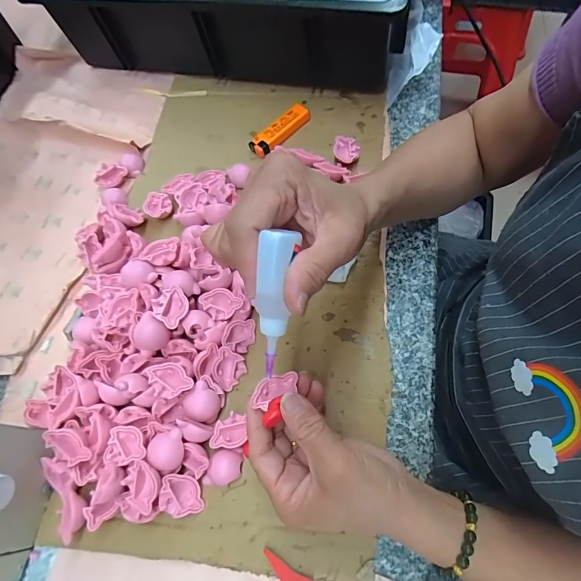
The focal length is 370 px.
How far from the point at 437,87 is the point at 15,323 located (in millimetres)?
552

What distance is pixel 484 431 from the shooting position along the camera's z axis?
0.306 meters

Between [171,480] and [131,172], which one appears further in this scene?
[131,172]

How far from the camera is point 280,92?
50.4 cm

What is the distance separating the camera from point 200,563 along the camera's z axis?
0.878 ft

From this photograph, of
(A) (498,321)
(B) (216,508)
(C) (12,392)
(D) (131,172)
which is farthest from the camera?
(D) (131,172)

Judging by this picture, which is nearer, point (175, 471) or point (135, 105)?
point (175, 471)

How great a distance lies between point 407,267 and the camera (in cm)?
36.0

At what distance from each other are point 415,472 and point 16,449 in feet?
0.991

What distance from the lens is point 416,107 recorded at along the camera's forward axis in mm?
466

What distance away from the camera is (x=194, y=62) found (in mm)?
510

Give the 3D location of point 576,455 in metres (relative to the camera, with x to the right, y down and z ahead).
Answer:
(0.159, 0.091, 0.174)

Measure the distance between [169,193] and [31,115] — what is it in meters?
0.227

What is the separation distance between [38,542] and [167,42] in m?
0.527

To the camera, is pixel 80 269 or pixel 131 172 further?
pixel 131 172

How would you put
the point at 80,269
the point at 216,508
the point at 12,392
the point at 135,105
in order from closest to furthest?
the point at 216,508 < the point at 12,392 < the point at 80,269 < the point at 135,105

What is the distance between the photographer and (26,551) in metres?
0.291

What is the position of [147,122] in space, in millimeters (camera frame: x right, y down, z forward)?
(-170, -202, 506)

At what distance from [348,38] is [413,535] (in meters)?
0.549

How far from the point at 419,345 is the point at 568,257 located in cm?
14.6

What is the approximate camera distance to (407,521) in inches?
8.34

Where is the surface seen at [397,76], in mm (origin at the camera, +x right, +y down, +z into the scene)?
(142, -273, 491)

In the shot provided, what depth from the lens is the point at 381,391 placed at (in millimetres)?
304
